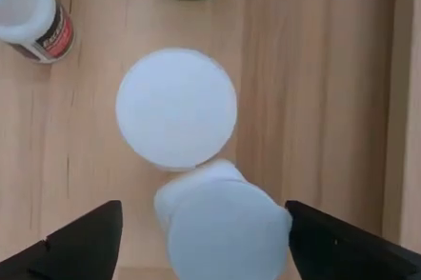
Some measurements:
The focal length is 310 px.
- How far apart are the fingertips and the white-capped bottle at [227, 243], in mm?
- 18 mm.
